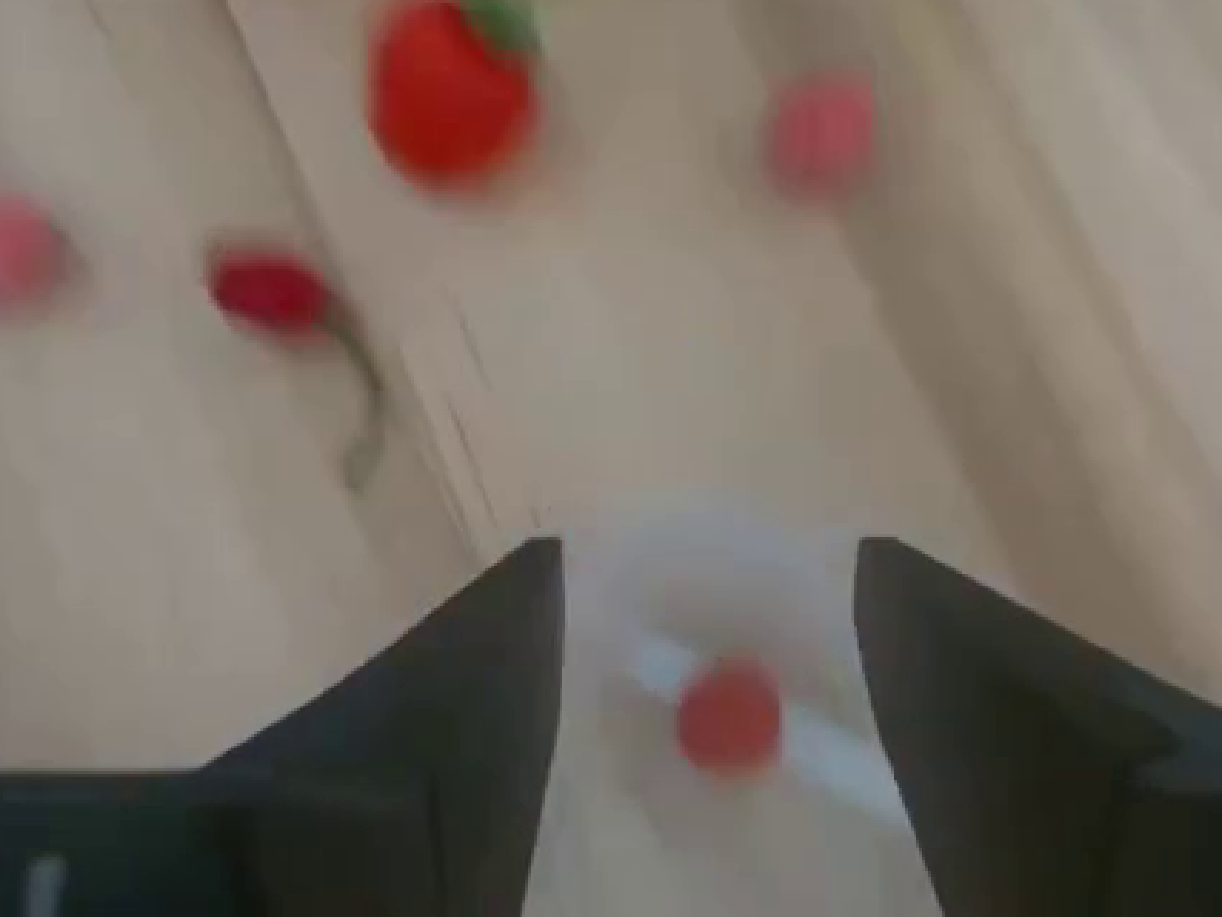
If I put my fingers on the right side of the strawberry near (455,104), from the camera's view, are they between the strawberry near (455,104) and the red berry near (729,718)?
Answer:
yes
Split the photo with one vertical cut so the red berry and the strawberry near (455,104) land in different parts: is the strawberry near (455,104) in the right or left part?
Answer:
left
